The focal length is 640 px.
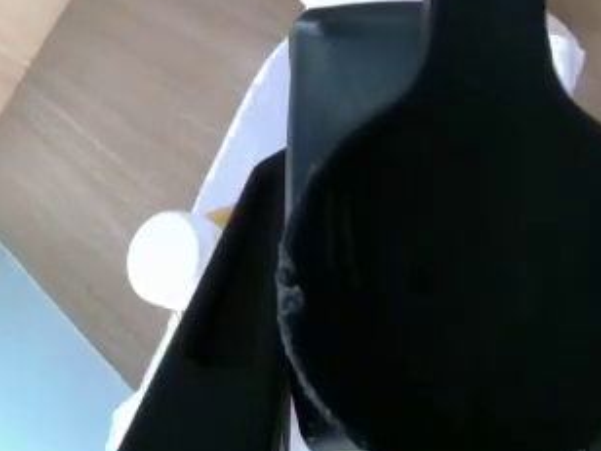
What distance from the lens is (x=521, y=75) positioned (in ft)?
0.214

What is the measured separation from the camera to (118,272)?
0.492m

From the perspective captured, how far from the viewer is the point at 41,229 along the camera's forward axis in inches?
21.42

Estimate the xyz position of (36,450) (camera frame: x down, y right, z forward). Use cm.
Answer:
(50.0, -58.7, 146.9)

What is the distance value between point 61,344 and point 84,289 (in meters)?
1.112

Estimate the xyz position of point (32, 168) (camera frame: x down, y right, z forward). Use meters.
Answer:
(-0.051, -0.235, 0.573)

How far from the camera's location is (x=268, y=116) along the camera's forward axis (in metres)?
0.399

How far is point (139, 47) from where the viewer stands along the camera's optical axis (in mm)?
549

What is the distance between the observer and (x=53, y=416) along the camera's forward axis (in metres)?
1.471

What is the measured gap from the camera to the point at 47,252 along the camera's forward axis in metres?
0.534

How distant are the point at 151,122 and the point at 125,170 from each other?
0.144 ft

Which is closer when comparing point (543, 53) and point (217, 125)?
point (543, 53)

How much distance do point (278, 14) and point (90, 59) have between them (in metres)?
0.193

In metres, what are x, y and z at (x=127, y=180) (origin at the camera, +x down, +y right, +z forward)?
(-0.036, -0.136, 0.512)

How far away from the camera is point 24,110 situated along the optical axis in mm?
602

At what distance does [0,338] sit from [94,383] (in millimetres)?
331

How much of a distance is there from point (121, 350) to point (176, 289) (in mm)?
226

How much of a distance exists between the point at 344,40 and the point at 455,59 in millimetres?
36

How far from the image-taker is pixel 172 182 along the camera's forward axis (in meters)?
0.489
